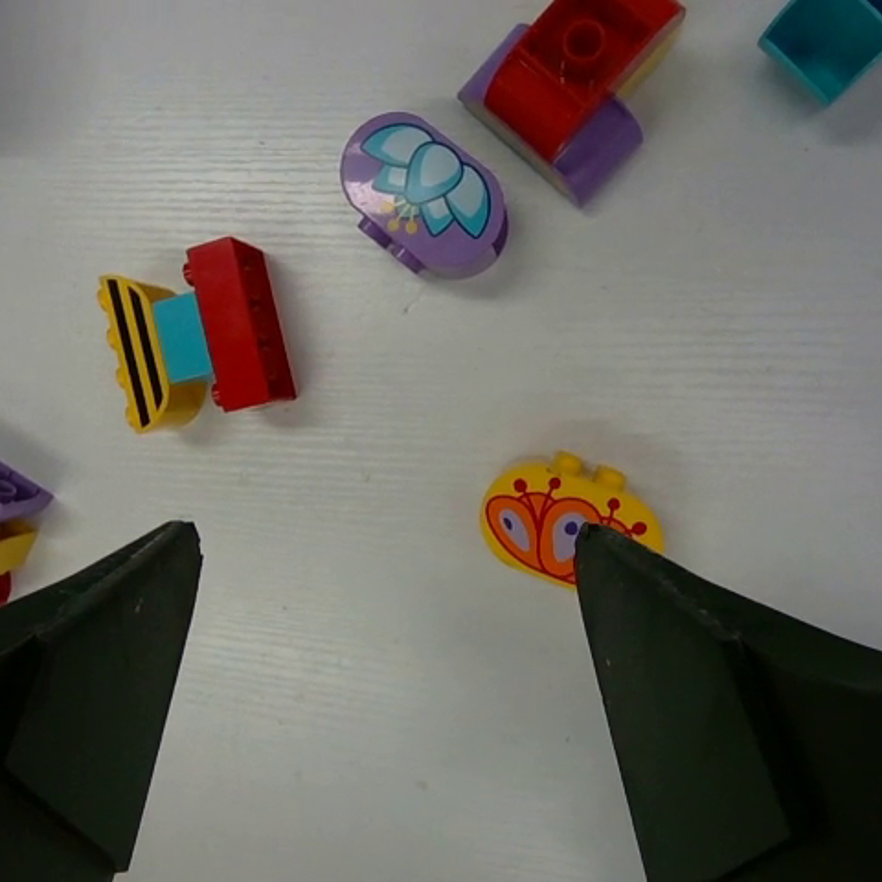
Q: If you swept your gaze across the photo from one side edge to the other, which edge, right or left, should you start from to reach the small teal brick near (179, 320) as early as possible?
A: left
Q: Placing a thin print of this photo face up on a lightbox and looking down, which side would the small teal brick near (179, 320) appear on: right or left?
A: left
